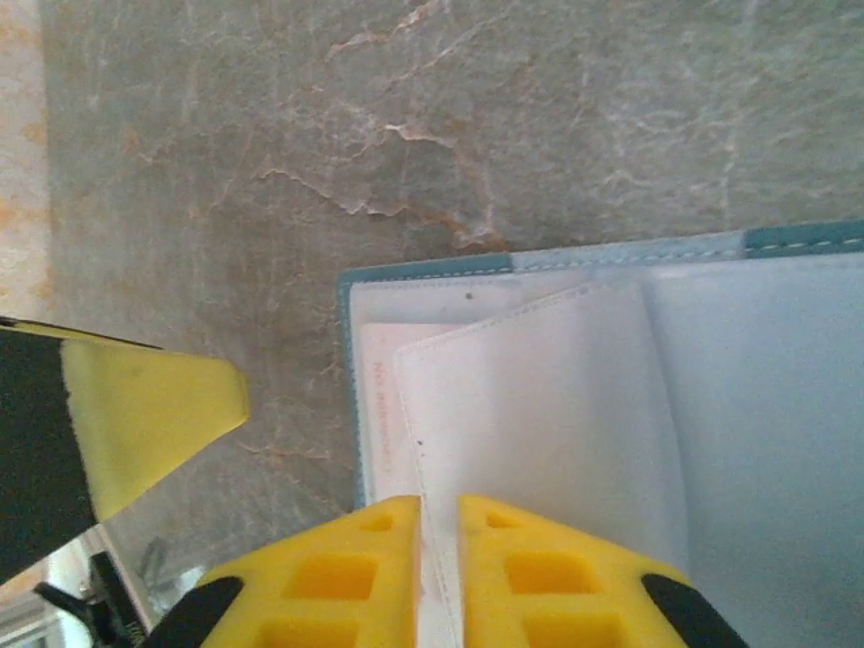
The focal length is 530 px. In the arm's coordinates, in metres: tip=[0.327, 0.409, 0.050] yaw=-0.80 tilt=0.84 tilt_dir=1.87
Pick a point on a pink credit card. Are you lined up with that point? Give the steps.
Pink credit card: pixel (382, 405)
Where the gripper would land if lowered straight down: (512, 482)
Gap right in the image ≈ -0.041 m
Gap up in the image ≈ 0.008 m
Image right, in the arm's axes = (cos(yaw), sin(yaw)) = (cos(-0.80), sin(-0.80)) = (0.697, -0.717)
Image up, in the arm's axes = (-sin(yaw), cos(yaw)) = (0.717, 0.697)
Move = gap right · image right + gap up · image up = -0.041 · (0.697, -0.717) + 0.008 · (0.717, 0.697) = (-0.023, 0.035) m
New position = tip + move = (0.327, 0.409) + (-0.023, 0.035) = (0.304, 0.444) m
Distance to move = √((-0.023)² + 0.035²) = 0.042 m
Lined up (within 0.02 m)? 0.042 ≥ 0.02, so no
